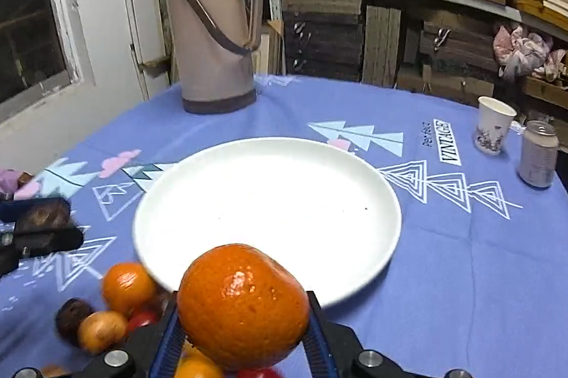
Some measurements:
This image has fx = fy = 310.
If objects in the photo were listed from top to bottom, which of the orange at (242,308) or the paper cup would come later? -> the orange
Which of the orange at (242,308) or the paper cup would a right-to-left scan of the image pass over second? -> the orange
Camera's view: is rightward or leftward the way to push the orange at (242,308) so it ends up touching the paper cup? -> rightward
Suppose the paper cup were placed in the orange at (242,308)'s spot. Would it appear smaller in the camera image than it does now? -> no
